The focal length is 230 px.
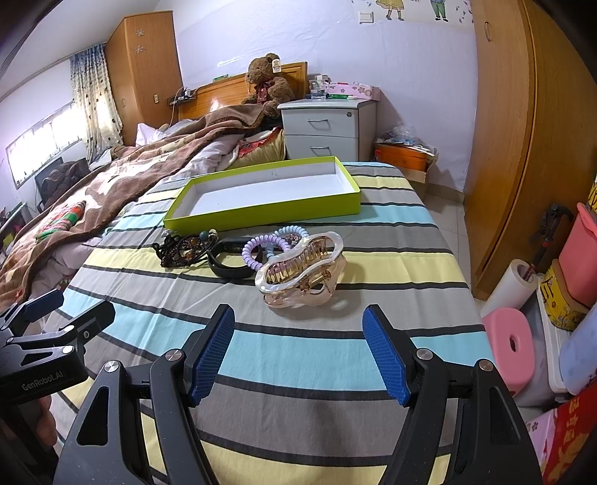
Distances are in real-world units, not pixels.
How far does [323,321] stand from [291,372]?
52 mm

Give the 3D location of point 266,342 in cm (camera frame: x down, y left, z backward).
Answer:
(7.6, 2.5, -17.8)

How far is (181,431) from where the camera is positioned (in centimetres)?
4.1

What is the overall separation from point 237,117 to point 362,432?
1313 millimetres

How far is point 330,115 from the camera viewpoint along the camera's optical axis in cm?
90.0

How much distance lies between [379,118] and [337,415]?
1.472 m

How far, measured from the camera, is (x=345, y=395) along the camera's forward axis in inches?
5.41

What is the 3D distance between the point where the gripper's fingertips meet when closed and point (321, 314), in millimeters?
70

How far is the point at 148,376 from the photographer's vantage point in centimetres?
6.3

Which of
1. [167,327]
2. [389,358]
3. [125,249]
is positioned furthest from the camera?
[125,249]

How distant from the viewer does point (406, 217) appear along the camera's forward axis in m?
0.286

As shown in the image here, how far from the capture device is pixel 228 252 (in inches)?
10.60

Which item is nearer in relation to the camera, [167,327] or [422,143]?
[167,327]

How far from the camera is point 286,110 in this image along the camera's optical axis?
97.2cm

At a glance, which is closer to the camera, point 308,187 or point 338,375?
point 338,375

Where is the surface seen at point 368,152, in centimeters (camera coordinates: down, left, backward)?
(-52.3, -38.1, -111.1)

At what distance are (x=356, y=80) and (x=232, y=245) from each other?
1.389 metres

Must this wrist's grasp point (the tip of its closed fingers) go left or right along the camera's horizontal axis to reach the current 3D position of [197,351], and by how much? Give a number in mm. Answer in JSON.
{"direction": "left", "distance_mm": 39}

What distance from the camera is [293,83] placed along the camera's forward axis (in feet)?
3.872

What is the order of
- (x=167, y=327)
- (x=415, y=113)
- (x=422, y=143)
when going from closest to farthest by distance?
(x=167, y=327) < (x=415, y=113) < (x=422, y=143)

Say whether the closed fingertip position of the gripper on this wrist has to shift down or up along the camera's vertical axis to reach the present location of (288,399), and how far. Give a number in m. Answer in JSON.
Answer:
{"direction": "down", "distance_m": 0.070}

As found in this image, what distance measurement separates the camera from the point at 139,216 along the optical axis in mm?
388

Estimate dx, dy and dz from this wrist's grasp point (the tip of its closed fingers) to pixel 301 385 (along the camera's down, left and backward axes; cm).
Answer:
(6.2, -0.2, -1.8)

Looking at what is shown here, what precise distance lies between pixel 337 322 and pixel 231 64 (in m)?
2.046

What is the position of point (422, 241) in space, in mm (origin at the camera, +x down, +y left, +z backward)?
(-10, -150, -246)

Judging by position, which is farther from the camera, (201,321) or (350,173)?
(350,173)

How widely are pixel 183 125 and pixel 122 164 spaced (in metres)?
0.627
